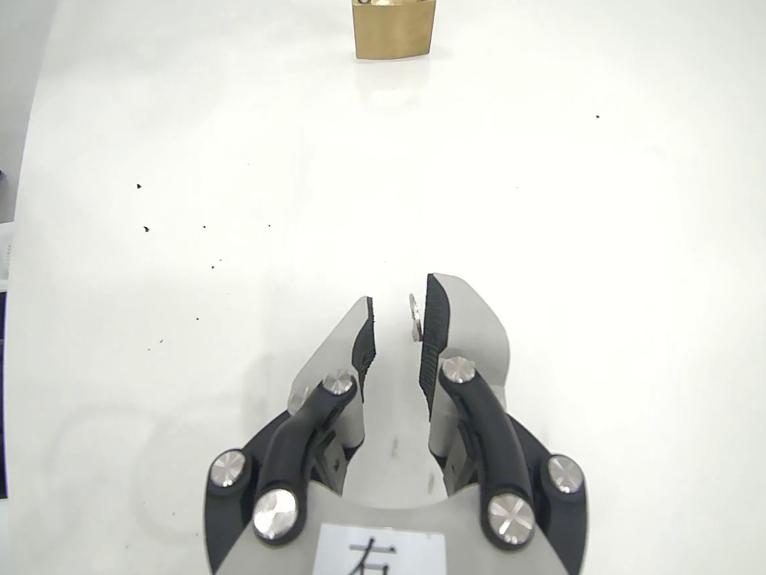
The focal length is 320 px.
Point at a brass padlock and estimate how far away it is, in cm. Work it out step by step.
Position in the image: (392, 22)
Edges: (352, 11), (434, 11)
Size in the image = 434 - 352 = 82 px
Real size: about 4.4 cm
Distance from the camera = focal length * real size / size in the image = 320 * 4.4 / 82 = 17.2 cm
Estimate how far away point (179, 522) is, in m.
0.132
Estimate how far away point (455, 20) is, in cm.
19.1
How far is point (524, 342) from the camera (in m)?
0.148
